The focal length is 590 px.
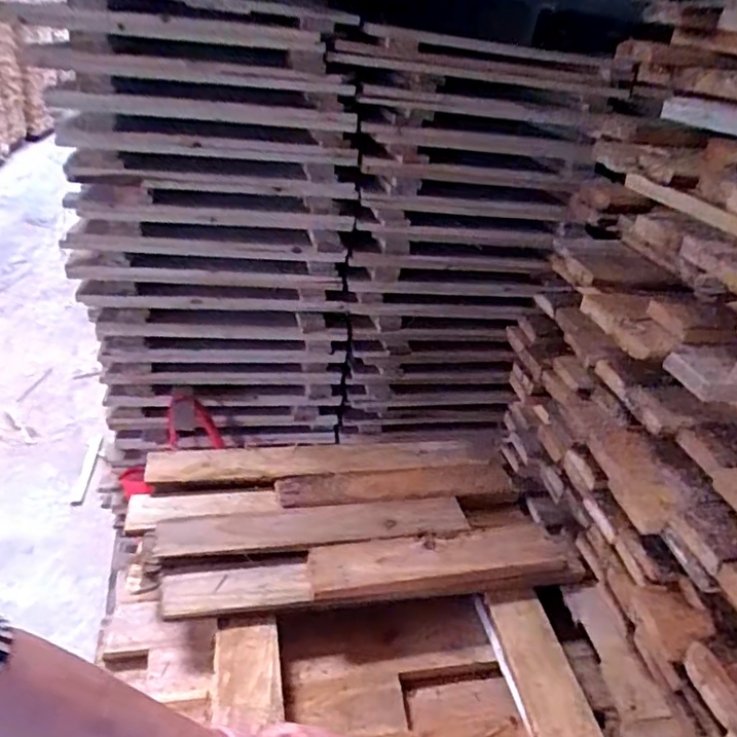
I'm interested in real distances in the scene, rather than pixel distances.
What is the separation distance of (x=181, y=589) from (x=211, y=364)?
0.657 metres

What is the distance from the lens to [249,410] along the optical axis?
4.302 ft

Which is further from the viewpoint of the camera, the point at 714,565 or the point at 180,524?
the point at 180,524

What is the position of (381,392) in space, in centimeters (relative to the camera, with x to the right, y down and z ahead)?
(3.0, 5.4, 135.4)

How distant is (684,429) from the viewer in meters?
0.538

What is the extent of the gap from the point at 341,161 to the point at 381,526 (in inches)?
26.31

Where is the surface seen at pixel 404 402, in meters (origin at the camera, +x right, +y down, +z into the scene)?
(0.083, 0.079, 1.369)

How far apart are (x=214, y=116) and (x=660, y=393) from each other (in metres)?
0.882

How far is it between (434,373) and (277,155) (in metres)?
0.570

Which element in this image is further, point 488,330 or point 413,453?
point 488,330

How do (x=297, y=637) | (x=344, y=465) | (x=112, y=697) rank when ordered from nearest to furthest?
(x=112, y=697) → (x=297, y=637) → (x=344, y=465)

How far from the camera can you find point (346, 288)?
1186 millimetres

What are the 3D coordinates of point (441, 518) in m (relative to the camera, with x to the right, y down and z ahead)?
(0.093, 0.191, 0.750)

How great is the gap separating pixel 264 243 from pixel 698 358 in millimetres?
805

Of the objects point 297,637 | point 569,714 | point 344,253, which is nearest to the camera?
point 569,714

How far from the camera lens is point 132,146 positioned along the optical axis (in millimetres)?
1050

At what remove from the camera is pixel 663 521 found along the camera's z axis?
1.682ft

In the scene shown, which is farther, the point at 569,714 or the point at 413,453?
the point at 413,453

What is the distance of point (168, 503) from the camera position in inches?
29.24

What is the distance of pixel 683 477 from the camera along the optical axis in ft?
1.781

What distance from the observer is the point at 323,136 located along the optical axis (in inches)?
41.61

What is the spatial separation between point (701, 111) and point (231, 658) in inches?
29.88

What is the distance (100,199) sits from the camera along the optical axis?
1051 mm
